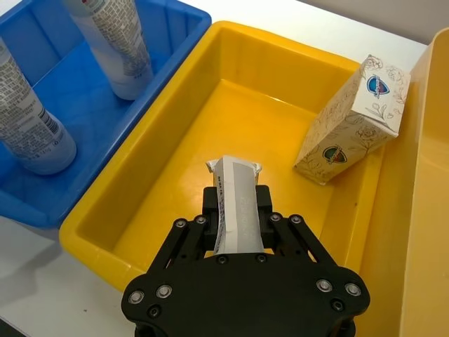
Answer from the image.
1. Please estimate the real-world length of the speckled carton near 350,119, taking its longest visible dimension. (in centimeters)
That's around 11.1 cm.
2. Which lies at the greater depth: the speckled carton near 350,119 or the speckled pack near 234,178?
The speckled carton, by depth.
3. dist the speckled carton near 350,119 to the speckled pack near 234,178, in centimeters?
They're about 9.3 cm apart.
